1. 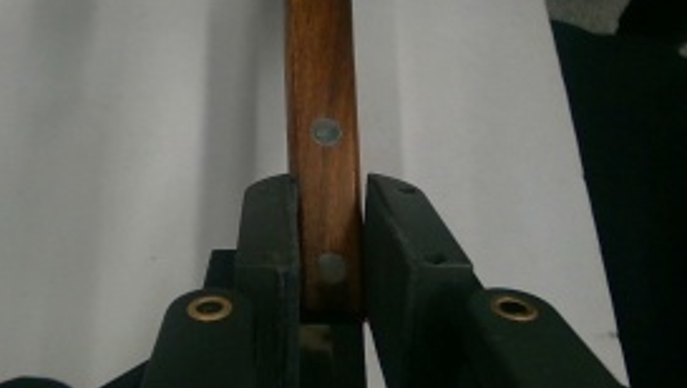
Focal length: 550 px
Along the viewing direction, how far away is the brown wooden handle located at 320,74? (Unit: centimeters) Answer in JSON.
{"estimate_cm": 9.9}
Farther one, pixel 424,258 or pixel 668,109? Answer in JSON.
{"estimate": "pixel 668,109"}
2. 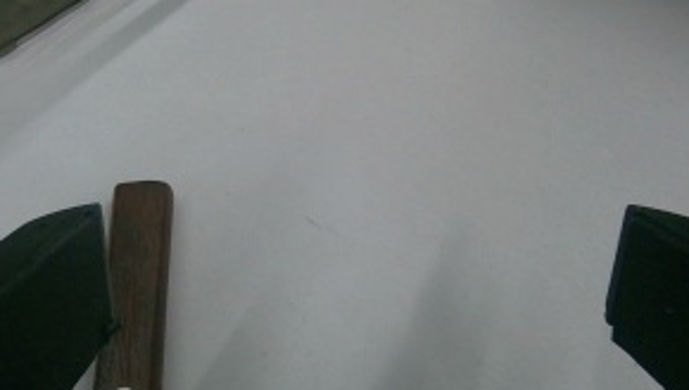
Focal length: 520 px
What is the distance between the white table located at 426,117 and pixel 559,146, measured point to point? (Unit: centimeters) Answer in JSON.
{"estimate_cm": 5.0}
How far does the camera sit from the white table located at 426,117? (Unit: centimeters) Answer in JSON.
{"estimate_cm": 19.1}
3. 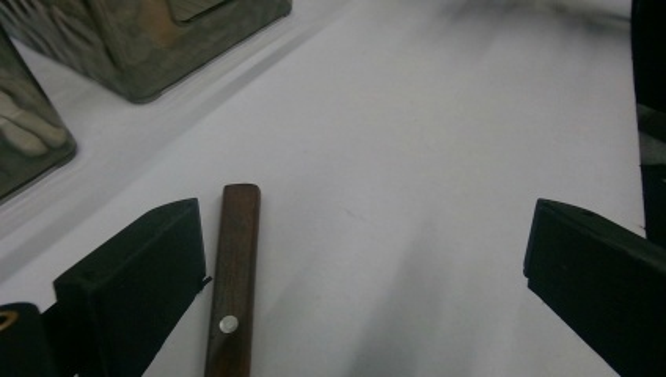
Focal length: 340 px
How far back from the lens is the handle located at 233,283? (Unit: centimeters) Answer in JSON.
{"estimate_cm": 12.2}
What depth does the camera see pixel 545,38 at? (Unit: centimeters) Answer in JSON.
{"estimate_cm": 28.9}
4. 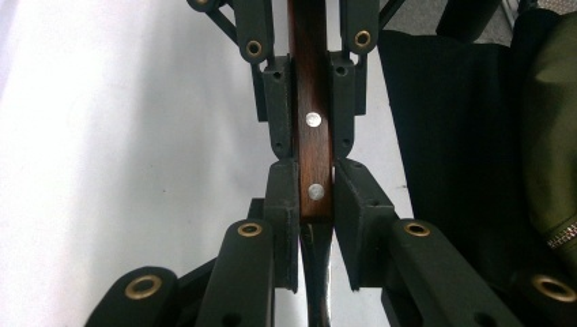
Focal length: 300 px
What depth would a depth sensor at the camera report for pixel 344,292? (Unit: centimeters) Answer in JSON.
{"estimate_cm": 14.4}
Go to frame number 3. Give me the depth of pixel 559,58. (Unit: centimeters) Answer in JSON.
{"estimate_cm": 27.1}
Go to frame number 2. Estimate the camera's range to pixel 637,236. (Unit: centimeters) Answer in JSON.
{"estimate_cm": 8.2}
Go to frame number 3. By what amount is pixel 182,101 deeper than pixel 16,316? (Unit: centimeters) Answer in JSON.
{"estimate_cm": 14.5}
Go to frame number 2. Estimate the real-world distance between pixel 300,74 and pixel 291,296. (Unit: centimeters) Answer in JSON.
{"estimate_cm": 9.1}
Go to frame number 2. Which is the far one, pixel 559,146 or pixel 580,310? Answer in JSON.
{"estimate": "pixel 559,146"}
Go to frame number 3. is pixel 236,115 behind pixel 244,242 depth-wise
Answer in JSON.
{"estimate": true}
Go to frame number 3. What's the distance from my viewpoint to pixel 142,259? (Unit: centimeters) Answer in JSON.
{"estimate_cm": 6.5}
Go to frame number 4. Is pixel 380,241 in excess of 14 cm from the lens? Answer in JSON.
{"estimate": false}
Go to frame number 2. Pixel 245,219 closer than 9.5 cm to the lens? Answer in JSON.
{"estimate": false}
